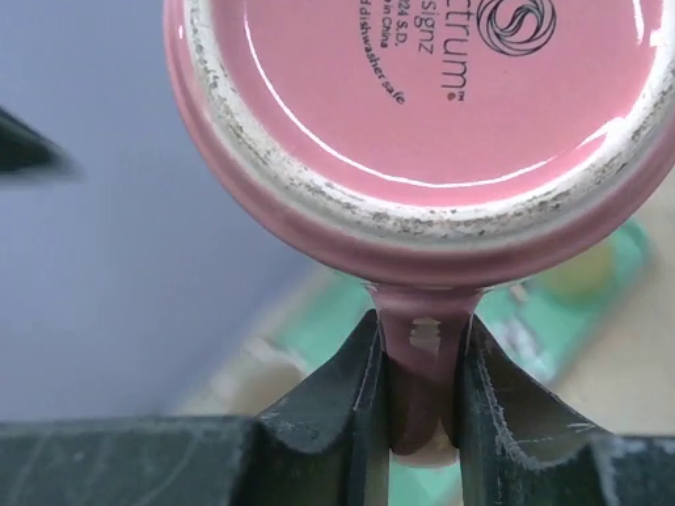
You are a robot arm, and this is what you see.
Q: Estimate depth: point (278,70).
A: 0.089 m
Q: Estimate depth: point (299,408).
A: 0.088 m
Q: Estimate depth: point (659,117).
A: 0.077 m
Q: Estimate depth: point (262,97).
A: 0.088 m
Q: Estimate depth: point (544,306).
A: 0.517 m
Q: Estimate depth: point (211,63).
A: 0.088 m
